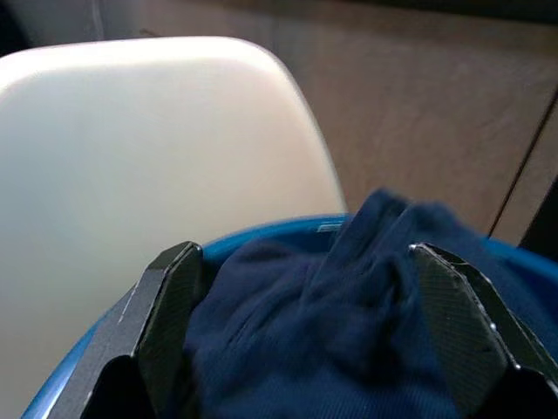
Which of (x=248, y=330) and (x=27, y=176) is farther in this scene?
(x=27, y=176)

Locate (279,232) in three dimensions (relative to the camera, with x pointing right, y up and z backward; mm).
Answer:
(-2, -16, -238)

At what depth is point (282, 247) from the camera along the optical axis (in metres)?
0.22

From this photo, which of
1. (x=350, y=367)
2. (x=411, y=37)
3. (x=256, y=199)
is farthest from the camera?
(x=411, y=37)

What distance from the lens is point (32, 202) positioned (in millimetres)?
256

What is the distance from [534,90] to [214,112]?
13.31 inches

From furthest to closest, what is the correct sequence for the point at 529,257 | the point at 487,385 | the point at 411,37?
1. the point at 411,37
2. the point at 529,257
3. the point at 487,385

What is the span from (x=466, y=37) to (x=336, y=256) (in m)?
0.38

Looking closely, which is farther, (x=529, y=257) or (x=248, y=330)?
(x=529, y=257)

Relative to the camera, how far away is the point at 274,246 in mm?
221

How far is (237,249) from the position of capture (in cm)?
22.6

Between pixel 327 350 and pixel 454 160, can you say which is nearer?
pixel 327 350

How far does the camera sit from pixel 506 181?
0.43 metres

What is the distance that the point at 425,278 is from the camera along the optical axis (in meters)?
0.10

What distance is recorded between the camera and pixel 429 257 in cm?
10.4

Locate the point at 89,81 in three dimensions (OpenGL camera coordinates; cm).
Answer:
(-14.0, 9.2, -25.5)

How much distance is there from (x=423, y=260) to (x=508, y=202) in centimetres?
40.1

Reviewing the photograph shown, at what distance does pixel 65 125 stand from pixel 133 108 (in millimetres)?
51

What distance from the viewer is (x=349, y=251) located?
0.18m

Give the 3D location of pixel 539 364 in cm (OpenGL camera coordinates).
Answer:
(4.8, -2.9, -6.6)

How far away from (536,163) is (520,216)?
0.07m

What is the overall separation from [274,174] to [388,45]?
11.75 inches

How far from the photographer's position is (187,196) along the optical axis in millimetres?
324
